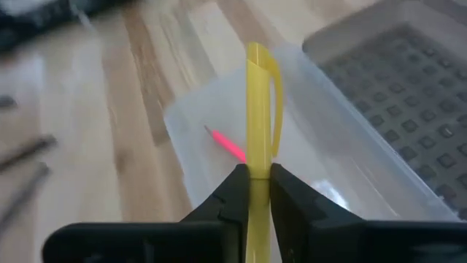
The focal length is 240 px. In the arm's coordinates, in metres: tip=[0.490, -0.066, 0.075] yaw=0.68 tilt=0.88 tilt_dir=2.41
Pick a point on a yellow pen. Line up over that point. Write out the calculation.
Yellow pen: pixel (257, 109)
Spot straight below the gripper: (256, 173)
Gap right in the picture ≈ 0.004 m
Gap up in the picture ≈ 0.022 m
Picture right, in the arm's axes = (cos(yaw), sin(yaw)) = (cos(0.68), sin(0.68)) = (0.778, 0.629)
Picture up, in the arm's axes = (-sin(yaw), cos(yaw)) = (-0.629, 0.778)
Move = gap right × picture right + gap up × picture up = 0.004 × (0.778, 0.629) + 0.022 × (-0.629, 0.778) = (-0.011, 0.020) m
Goal = tip + move = (0.490, -0.066) + (-0.011, 0.020) = (0.479, -0.046) m
Length of the move = √((-0.011)² + 0.020²) = 0.023 m
Lined up before the move (within 0.02 m)? 0.023 ≥ 0.02, so no
